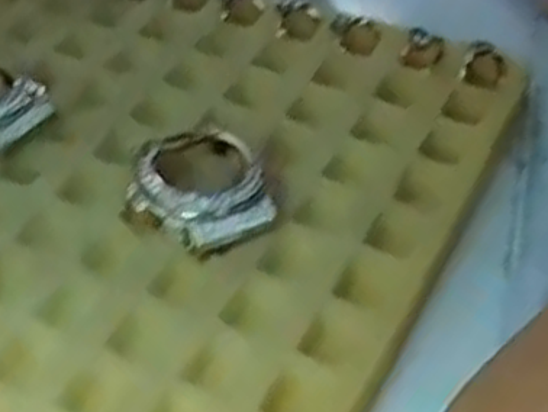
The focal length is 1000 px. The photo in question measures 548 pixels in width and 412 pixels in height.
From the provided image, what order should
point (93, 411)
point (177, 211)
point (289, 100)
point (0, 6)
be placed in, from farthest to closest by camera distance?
point (0, 6) > point (289, 100) > point (177, 211) > point (93, 411)

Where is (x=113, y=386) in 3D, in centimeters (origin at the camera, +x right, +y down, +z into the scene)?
(-4.5, 5.1, 28.0)

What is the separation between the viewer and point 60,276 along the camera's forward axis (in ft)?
1.022

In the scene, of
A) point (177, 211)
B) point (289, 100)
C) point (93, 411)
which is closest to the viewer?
point (93, 411)

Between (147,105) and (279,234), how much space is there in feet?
0.278

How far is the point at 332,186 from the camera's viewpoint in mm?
347

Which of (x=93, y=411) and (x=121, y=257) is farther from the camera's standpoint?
(x=121, y=257)

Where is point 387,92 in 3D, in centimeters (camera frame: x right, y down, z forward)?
(4.2, -4.2, 38.4)

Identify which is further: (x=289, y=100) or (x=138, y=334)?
(x=289, y=100)

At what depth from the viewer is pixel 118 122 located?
0.368 m

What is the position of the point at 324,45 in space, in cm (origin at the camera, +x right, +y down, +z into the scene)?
(1.9, -6.3, 40.4)

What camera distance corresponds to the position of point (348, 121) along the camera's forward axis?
0.374 m

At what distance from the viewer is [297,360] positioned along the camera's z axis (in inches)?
11.41

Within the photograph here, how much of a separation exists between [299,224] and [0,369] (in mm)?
108

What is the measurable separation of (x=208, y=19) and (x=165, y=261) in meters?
0.137

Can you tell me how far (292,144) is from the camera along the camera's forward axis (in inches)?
14.23

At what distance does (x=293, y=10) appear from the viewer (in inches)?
16.59

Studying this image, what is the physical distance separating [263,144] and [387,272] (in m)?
0.069

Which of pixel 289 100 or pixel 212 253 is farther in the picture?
pixel 289 100

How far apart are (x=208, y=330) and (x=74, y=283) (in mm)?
46

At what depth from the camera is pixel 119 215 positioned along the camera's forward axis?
0.329 m

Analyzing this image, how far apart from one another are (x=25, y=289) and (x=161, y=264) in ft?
0.144

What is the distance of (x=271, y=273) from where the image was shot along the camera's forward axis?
1.034ft
